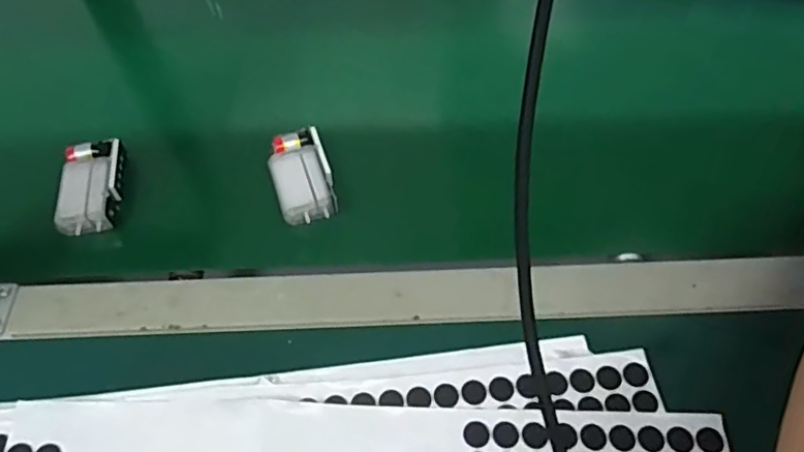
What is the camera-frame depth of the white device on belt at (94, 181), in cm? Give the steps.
Edge pixels: (99, 141), (82, 235)
Physical size parallel to the image plane ~ 7.2 cm
Size in the image = sqrt((99 - 82)**2 + (235 - 141)**2) = 96 px
Focal length ~ 590 px
Depth = focal length * physical size / size in the image = 590 * 7.2 / 96 = 44.2 cm
